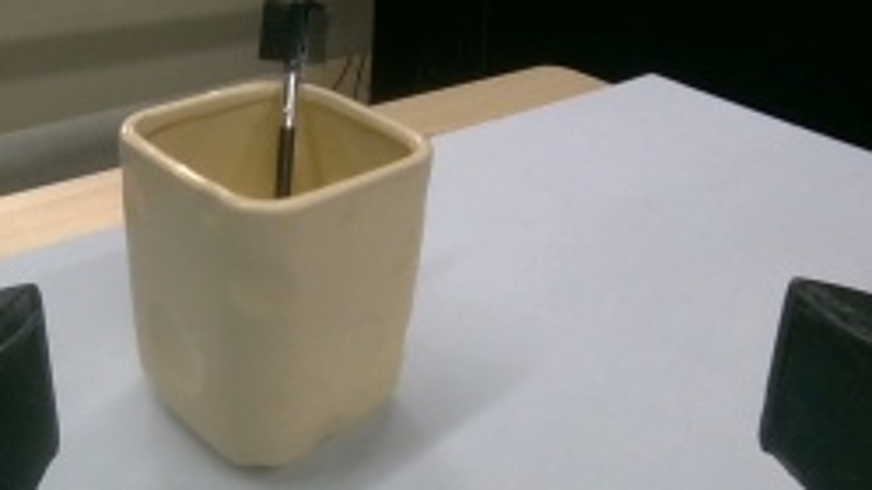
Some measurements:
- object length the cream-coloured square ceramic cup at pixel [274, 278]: 13.5 centimetres
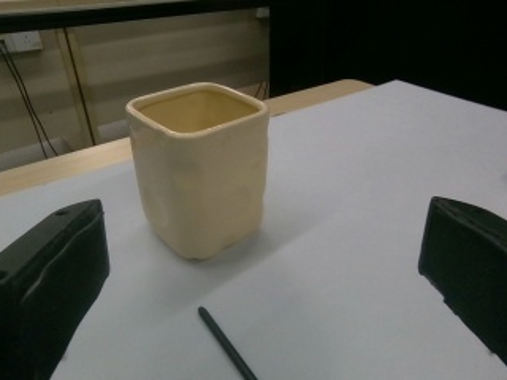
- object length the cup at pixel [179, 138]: 13.2 centimetres
